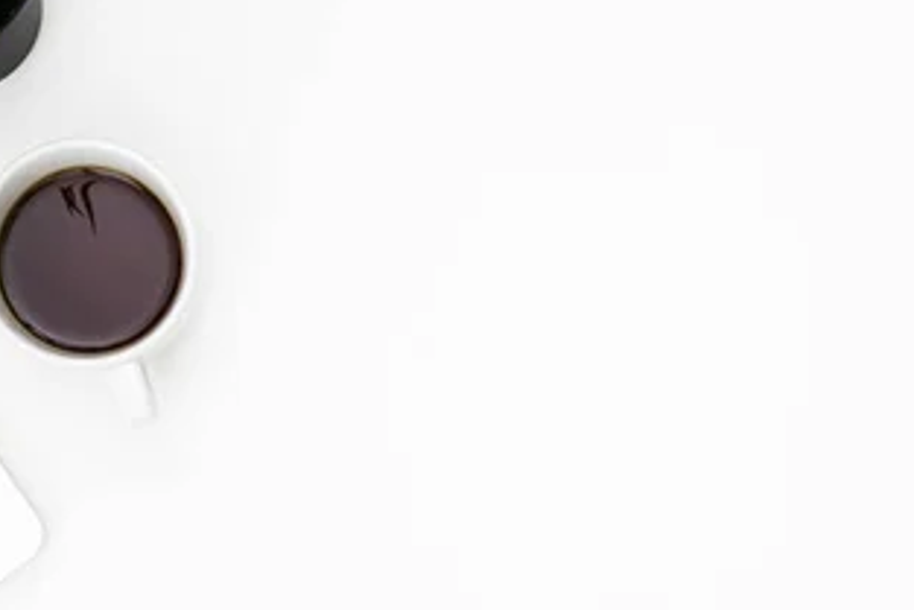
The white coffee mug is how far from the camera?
Around 85.9 centimetres.
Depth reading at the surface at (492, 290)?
Around 92.5 centimetres.
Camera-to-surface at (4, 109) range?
Around 93.3 centimetres.
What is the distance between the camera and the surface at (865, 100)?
Around 92.7 centimetres.
